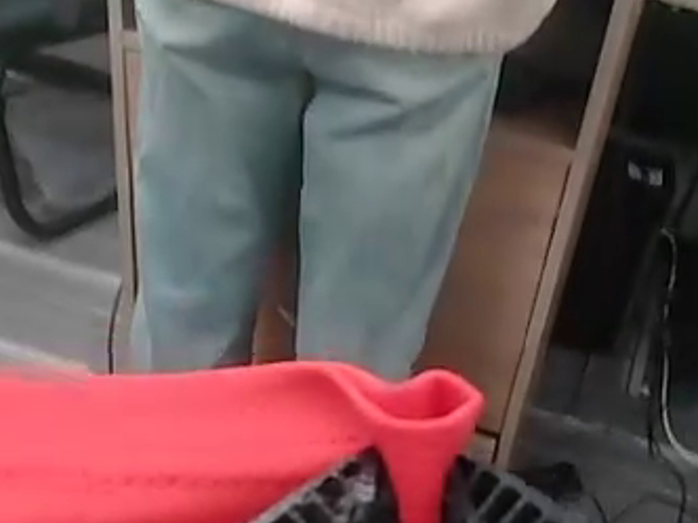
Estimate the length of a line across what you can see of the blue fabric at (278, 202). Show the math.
Physical size: about 30.2 cm
Edge pixels: (137, 168), (453, 245)
Size in pixels = sqrt((453 - 137)^2 + (245 - 168)^2) = 325 px
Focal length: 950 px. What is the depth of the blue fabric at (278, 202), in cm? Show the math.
Depth = focal length * physical size / size in pixels = 950 * 30.2 / 325 = 88.3 cm
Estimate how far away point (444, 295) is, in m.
1.086
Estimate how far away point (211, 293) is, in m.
0.929
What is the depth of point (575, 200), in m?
0.981
